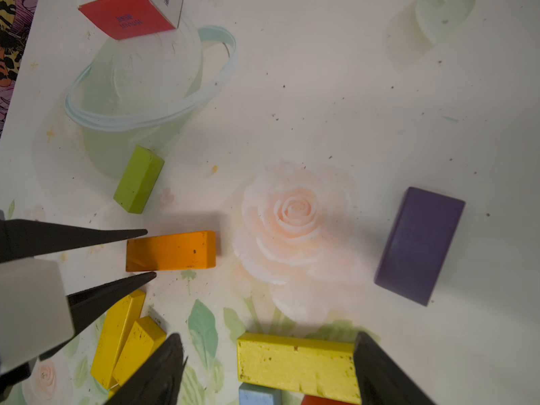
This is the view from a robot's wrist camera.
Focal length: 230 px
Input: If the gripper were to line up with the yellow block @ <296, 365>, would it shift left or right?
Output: right
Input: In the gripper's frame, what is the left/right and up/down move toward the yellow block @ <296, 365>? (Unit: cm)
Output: right 1.9 cm and down 7.3 cm
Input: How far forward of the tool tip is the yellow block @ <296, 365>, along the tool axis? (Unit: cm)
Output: 3.4 cm
